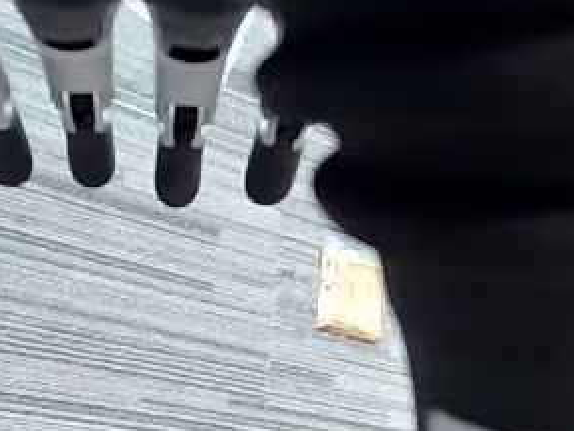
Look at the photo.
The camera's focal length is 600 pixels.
[request] Find the distance between the spot at pixel (223,10) and the camera. Measure in centimetres. Leave out the unit.
[reply] 7.4
[request] Find the distance between the spot at pixel (481,169) and the camera. Measure in centimetres. Leave out the unit.
[reply] 7.5
[request] Find the distance between the spot at pixel (555,346) and the camera. Measure in centimetres. Leave out the unit.
[reply] 8.2
